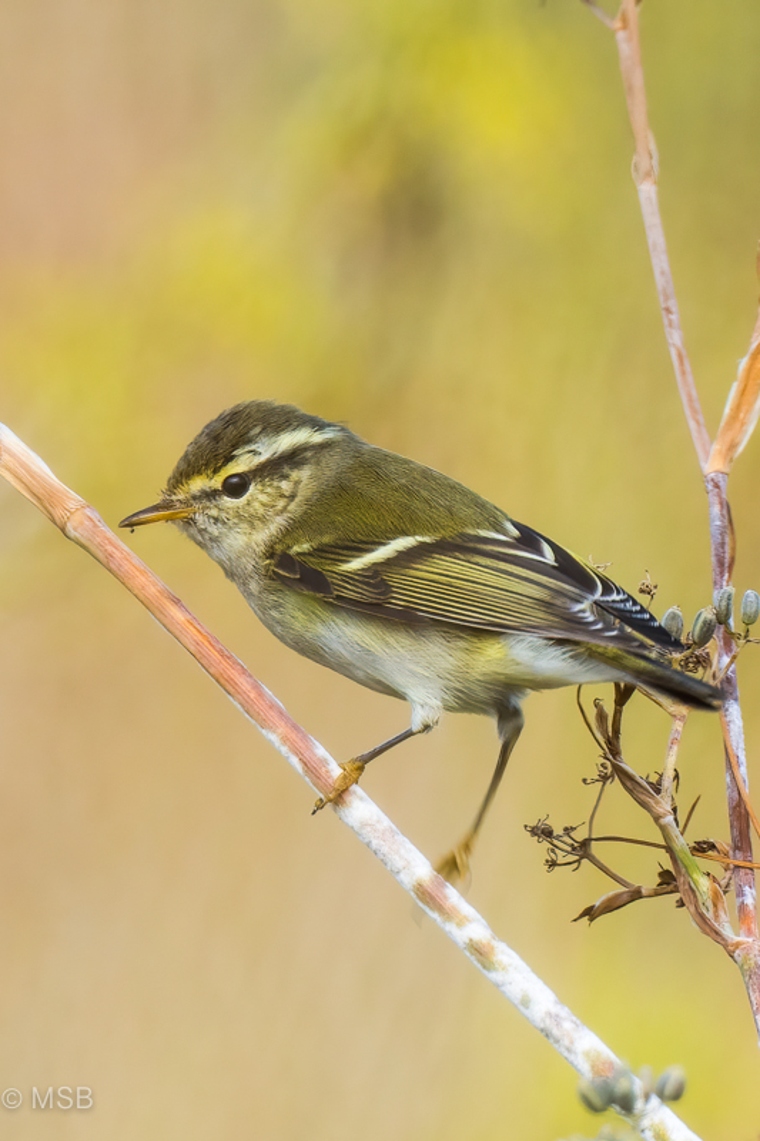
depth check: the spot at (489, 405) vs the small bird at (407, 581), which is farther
The spot at (489, 405).

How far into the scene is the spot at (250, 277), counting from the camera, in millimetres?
278 mm.

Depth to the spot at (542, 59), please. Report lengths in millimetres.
288 mm.

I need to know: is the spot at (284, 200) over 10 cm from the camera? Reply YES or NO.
YES.

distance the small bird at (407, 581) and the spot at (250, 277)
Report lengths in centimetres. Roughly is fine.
8 cm.

